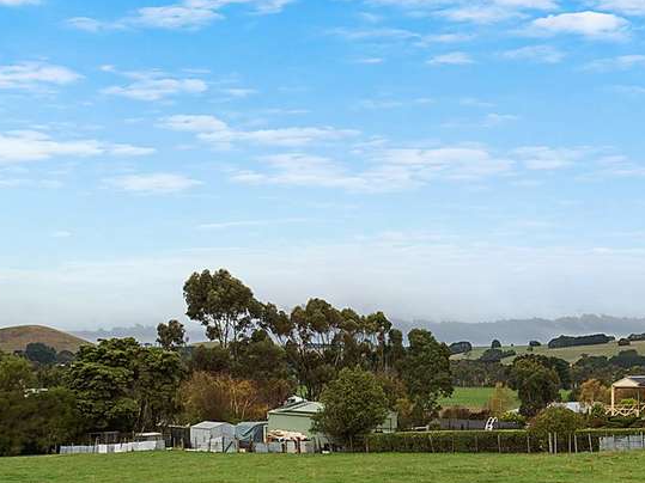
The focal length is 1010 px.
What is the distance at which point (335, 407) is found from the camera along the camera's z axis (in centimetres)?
5663

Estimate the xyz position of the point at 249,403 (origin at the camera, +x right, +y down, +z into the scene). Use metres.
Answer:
(-5.52, 12.51, 76.80)

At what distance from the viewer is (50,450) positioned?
6308 centimetres

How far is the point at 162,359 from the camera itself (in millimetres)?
71683

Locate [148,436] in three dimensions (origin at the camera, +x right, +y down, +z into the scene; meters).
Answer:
(-11.24, 12.85, 65.63)

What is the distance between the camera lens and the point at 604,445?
47.4m

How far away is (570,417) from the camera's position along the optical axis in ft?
159

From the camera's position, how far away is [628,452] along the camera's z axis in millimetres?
43293

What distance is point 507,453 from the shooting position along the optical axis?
4853cm

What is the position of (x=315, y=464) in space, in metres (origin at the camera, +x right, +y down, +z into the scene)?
(-0.31, 10.07, 44.68)

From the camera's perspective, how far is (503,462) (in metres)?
41.8

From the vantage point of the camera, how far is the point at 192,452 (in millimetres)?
57259
